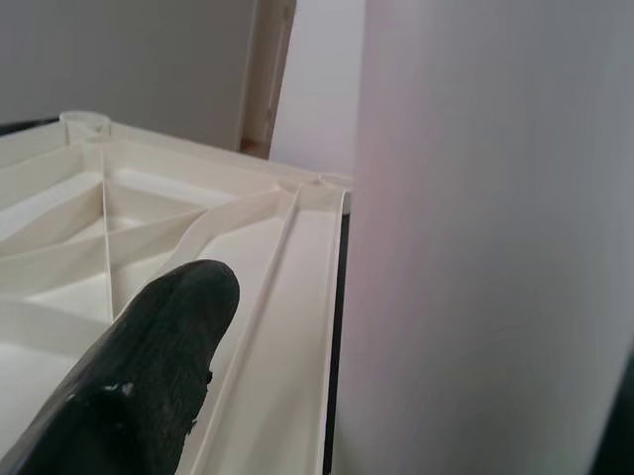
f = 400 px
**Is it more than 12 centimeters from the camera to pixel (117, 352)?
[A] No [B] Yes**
A

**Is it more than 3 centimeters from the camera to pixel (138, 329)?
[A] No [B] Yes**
B

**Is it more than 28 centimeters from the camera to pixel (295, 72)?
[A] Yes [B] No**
A

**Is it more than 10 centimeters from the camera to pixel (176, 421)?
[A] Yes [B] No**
B

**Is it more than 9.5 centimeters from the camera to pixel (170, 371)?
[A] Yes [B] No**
B

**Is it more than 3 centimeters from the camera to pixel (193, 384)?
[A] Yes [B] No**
A

